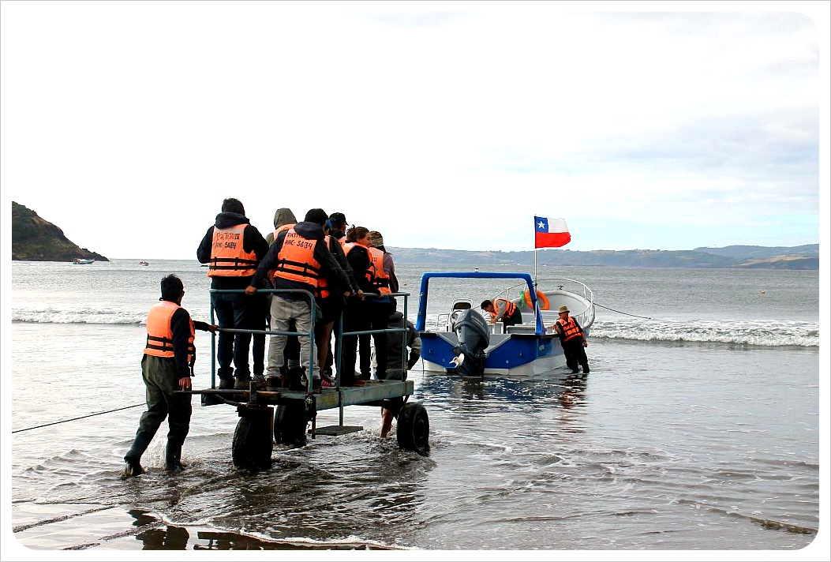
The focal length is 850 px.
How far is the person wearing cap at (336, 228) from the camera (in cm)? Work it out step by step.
Edges: (339, 212), (339, 243)
Actual size: about 32.8 cm
Size in pixels = 243 - 212 = 31 px
Depth = focal length * actual size / size in pixels = 850 * 32.8 / 31 = 899.4 cm
